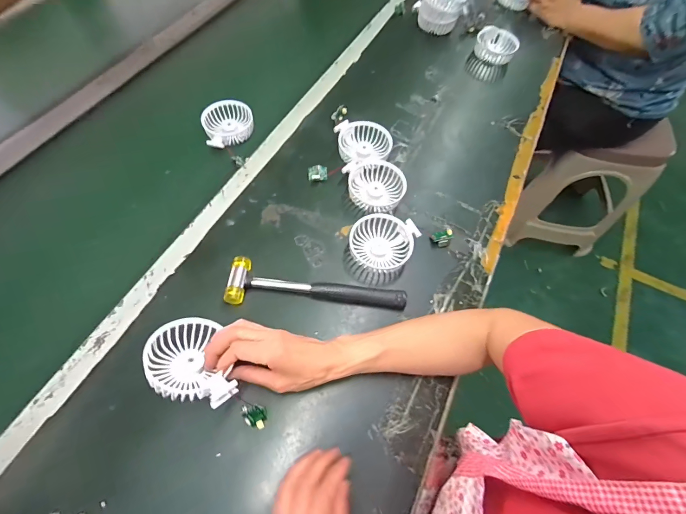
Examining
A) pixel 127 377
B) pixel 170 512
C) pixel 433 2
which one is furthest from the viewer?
pixel 433 2

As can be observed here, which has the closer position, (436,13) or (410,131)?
(410,131)

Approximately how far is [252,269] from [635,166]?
118.8cm

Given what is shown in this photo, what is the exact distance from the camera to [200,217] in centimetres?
52.4

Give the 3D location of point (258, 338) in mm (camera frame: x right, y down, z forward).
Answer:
(-91, 88, 365)

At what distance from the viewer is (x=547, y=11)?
81.8 cm

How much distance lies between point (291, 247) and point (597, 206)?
4.772ft

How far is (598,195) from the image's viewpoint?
135.8 centimetres

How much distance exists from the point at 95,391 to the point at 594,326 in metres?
1.425

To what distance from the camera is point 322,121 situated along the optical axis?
626mm

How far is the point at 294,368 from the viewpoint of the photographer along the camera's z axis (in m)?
0.365

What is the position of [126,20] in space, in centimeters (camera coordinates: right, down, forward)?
(-65.5, -71.8, 103.0)

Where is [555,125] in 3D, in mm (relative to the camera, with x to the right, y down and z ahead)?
(638, -394, 1021)

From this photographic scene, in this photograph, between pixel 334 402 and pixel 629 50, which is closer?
pixel 334 402

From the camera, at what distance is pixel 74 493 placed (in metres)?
0.345

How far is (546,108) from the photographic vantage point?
68.9 centimetres

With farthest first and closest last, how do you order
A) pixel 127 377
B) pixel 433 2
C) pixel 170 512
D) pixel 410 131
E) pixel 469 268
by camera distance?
pixel 433 2, pixel 410 131, pixel 469 268, pixel 127 377, pixel 170 512

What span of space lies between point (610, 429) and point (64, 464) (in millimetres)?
489

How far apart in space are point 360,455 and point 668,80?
1028mm

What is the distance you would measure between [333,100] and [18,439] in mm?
677

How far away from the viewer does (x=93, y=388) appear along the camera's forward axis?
39.0 centimetres

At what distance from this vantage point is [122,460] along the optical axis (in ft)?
1.187
